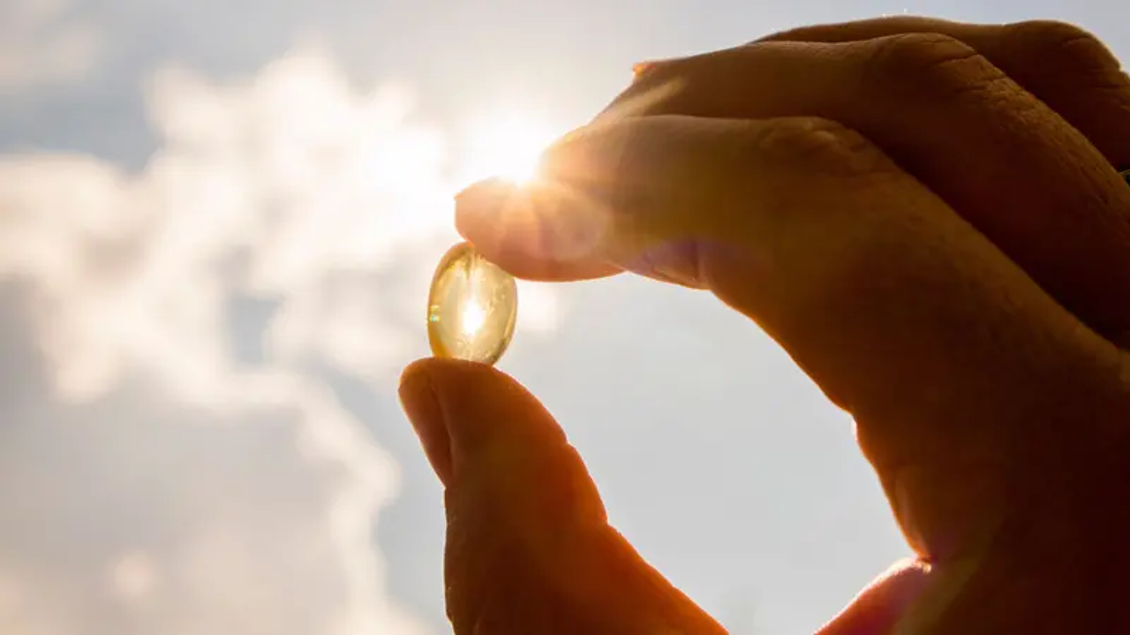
1. the yellow softgel capsule near column 471, row 306 how wide
1.1 cm
